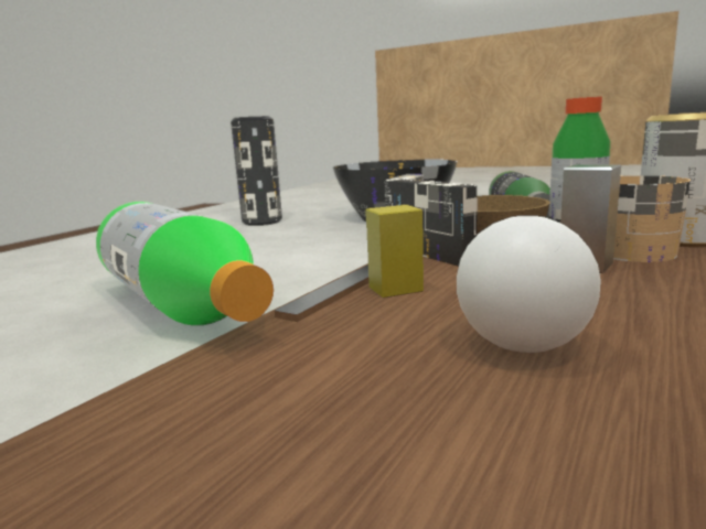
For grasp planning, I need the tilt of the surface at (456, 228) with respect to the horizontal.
approximately 90°
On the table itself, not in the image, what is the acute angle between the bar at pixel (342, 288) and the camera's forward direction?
approximately 33°
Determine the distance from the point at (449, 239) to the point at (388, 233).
approximately 0.096 metres
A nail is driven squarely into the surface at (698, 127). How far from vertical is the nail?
approximately 90°
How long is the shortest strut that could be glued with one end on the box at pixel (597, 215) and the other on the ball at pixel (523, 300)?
approximately 0.119 metres
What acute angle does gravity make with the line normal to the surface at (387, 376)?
approximately 0°
